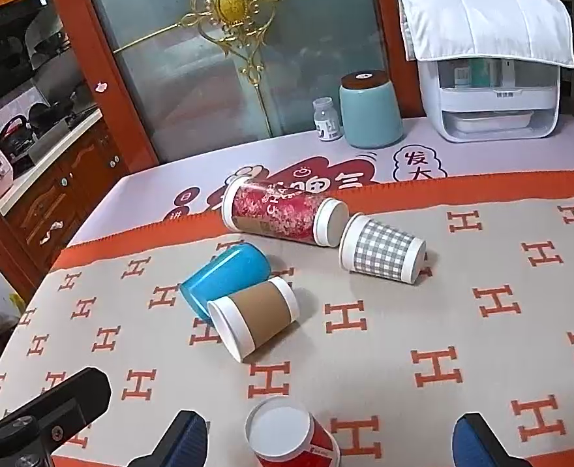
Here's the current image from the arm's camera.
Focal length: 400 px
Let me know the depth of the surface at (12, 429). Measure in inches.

4 in.

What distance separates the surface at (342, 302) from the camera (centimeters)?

45 cm.

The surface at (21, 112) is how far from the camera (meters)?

2.00 m.

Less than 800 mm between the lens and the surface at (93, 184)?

No.

